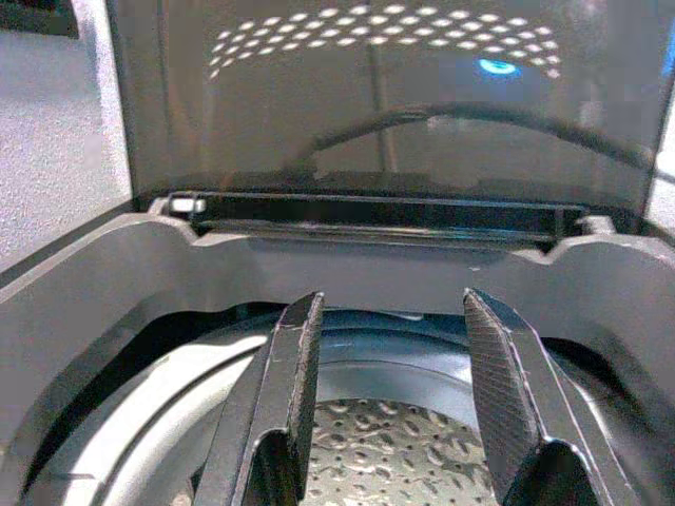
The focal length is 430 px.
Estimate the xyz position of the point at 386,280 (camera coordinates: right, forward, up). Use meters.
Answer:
(0.038, 0.363, -0.026)

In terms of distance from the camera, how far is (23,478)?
226 millimetres

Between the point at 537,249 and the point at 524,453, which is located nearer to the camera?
the point at 524,453

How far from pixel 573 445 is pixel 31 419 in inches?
11.32

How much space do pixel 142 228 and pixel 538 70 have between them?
328 mm

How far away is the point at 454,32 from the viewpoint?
309mm

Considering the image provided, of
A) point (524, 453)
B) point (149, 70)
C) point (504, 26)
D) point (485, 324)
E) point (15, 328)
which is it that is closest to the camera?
point (524, 453)

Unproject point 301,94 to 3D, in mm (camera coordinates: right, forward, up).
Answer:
(-32, 343, 126)

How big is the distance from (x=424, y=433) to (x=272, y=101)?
403mm

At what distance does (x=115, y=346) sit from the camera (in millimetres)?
325

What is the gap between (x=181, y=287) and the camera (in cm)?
36.8

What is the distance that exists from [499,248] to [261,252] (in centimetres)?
19.7

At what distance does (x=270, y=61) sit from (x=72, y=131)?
33.2 cm

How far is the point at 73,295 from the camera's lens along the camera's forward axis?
0.29 m

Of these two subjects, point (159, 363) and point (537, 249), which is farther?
point (159, 363)

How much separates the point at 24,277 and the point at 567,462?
315 millimetres

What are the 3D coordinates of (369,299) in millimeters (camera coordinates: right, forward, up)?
(25, 373, -43)

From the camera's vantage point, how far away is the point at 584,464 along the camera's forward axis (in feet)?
0.20

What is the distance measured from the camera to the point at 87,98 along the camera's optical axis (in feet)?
1.76

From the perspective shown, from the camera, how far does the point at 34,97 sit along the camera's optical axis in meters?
0.47

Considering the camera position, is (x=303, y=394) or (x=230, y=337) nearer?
(x=303, y=394)

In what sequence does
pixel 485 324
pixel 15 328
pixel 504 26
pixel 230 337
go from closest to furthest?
pixel 485 324 → pixel 15 328 → pixel 504 26 → pixel 230 337

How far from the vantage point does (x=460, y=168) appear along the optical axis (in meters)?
0.34
